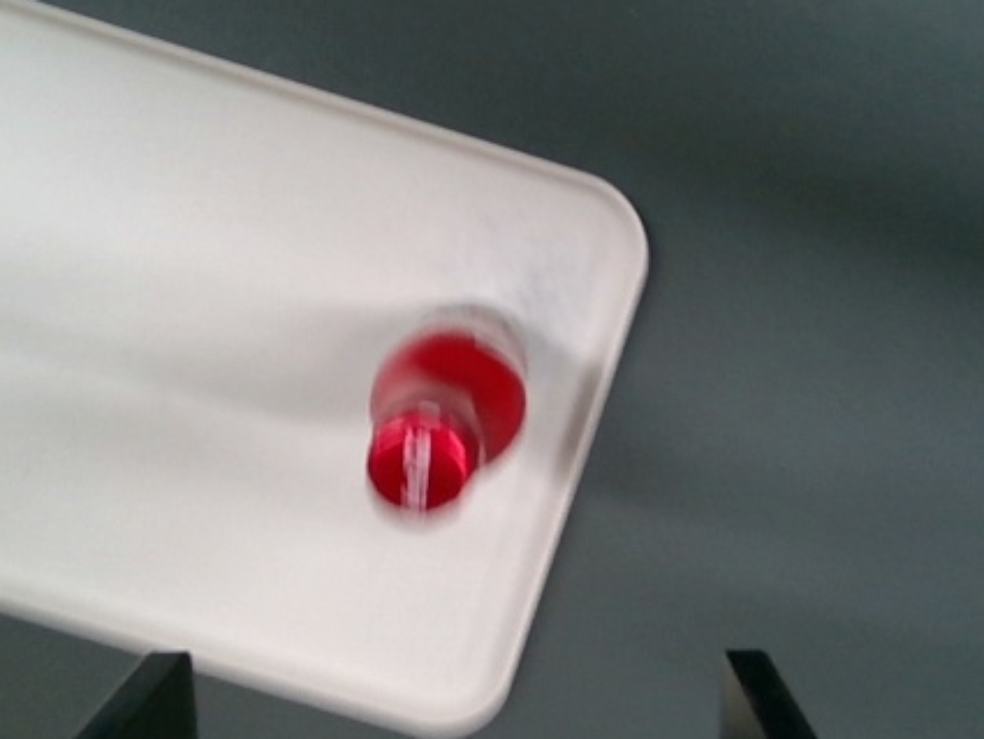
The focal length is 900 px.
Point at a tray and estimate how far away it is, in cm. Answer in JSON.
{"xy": [56, 339], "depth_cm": 40.4}
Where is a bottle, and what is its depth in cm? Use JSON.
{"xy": [436, 418], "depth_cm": 24.6}
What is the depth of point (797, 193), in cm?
39.4
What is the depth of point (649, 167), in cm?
39.2
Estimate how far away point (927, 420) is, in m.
0.410
